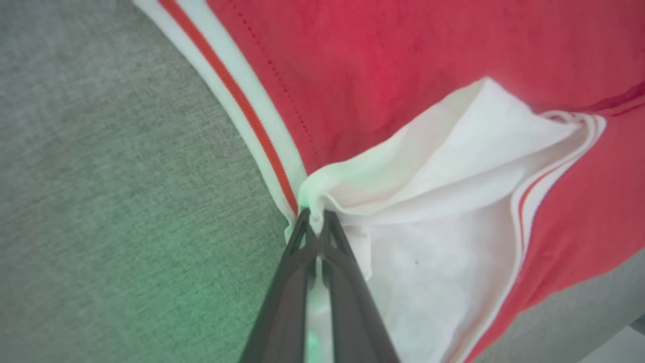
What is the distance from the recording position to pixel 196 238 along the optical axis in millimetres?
85

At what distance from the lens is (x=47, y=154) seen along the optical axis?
0.075 metres

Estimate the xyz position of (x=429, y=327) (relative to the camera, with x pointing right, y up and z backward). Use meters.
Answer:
(0.052, -0.076, -0.117)

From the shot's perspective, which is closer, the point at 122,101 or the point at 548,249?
the point at 122,101

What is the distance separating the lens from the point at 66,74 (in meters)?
0.072

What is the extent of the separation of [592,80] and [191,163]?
0.625ft

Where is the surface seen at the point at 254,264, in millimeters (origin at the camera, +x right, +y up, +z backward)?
(-25, -34, -89)

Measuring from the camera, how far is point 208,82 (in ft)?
0.258

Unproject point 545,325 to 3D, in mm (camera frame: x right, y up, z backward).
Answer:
(131, -91, -136)

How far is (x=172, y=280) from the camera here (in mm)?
86

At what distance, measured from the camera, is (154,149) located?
0.257 ft

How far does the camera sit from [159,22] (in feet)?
0.241

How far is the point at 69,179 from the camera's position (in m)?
0.077

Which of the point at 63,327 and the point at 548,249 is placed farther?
the point at 548,249

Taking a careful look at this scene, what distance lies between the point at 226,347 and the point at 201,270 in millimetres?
35

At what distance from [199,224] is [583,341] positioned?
0.241 m

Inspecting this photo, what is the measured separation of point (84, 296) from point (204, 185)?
6.2 centimetres

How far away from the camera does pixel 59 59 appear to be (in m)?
0.071

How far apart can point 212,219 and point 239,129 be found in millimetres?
32

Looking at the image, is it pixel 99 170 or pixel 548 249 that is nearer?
pixel 99 170

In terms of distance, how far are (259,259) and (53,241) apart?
0.071 metres
